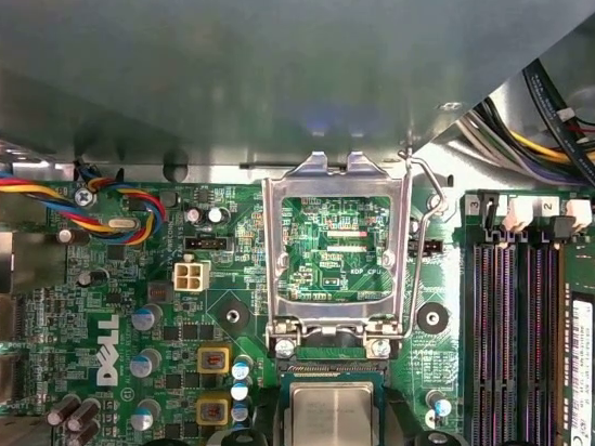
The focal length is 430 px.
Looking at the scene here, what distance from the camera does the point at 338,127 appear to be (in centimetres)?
11.5

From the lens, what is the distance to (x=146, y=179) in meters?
0.171

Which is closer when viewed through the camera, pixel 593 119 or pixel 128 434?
pixel 128 434

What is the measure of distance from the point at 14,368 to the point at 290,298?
0.105 meters

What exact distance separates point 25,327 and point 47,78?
11.4 cm

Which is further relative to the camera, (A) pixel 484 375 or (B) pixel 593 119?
(B) pixel 593 119

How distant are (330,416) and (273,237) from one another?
0.067 m

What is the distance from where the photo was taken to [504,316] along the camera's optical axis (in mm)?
156

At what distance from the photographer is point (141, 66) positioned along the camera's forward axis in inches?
3.07

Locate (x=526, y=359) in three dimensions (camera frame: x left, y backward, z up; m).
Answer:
(-0.085, -0.155, -0.051)

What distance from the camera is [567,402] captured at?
0.477 feet

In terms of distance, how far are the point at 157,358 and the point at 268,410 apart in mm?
51

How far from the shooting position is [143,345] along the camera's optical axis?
0.160 meters

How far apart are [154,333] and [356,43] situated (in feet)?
0.433

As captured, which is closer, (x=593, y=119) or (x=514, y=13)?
(x=514, y=13)

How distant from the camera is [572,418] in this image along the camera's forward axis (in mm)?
142

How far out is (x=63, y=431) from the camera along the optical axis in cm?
15.7

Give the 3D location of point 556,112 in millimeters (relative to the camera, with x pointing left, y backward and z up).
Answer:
(-91, -149, 39)

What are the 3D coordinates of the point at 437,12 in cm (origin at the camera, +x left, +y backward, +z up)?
(-1.9, -5.8, 2.9)

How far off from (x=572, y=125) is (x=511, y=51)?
124mm

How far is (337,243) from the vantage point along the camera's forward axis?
162 millimetres

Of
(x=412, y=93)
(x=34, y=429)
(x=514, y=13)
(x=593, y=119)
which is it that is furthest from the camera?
(x=593, y=119)

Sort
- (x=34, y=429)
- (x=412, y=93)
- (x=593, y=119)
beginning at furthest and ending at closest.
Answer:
1. (x=593, y=119)
2. (x=34, y=429)
3. (x=412, y=93)
